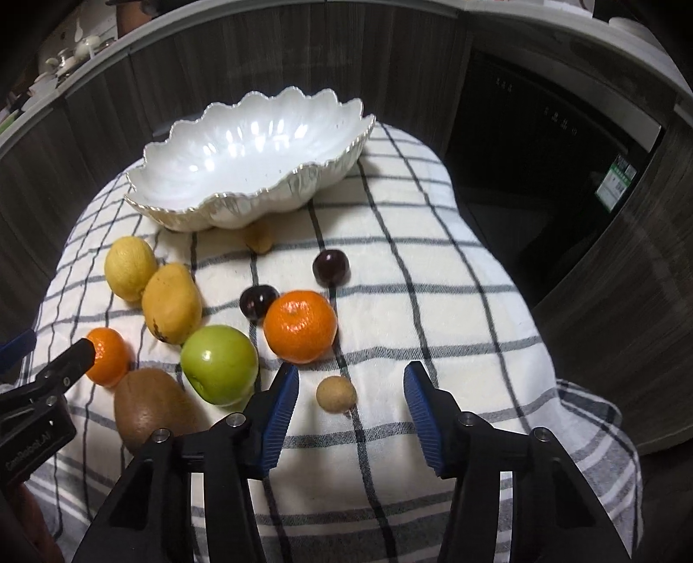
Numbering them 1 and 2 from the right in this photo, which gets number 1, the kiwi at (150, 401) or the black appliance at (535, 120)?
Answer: The black appliance.
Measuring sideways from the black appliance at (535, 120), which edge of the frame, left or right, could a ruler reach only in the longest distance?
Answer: Left.
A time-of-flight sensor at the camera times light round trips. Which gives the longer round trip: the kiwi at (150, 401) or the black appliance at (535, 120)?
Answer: The black appliance.
